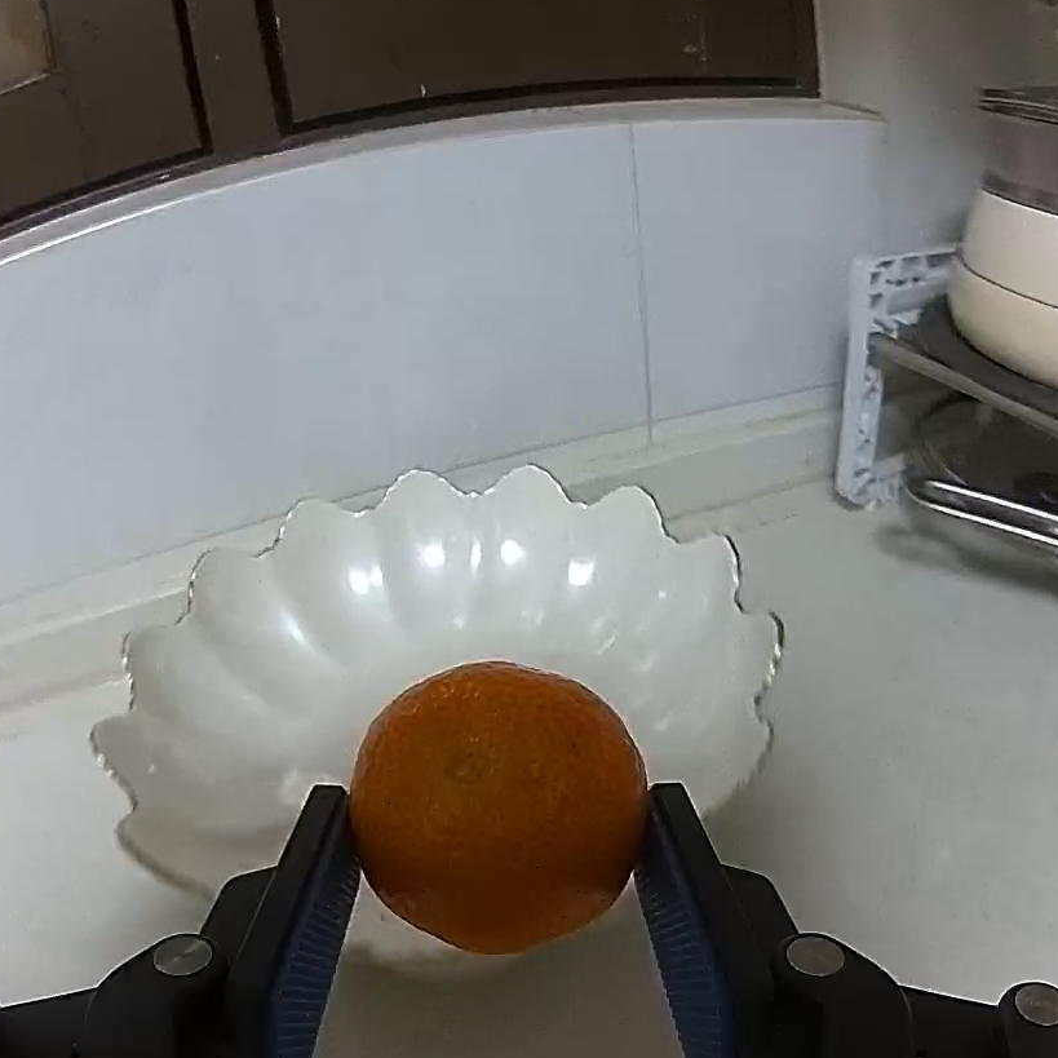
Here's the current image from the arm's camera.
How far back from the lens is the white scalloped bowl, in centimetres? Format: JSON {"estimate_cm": 38.4}
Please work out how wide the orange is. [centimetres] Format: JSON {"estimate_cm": 4.2}
